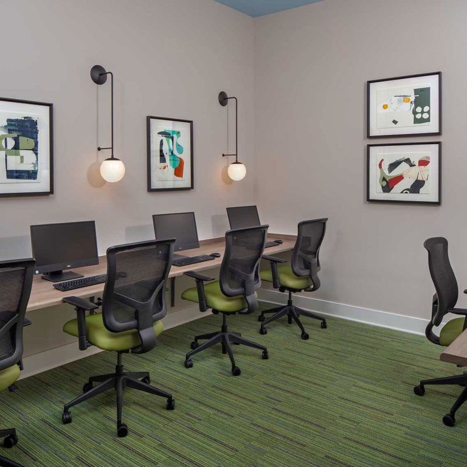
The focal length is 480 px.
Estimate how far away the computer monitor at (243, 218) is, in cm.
376.4
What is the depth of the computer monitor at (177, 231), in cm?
323.6
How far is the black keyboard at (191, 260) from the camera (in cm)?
300.2
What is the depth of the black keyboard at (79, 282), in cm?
235.7
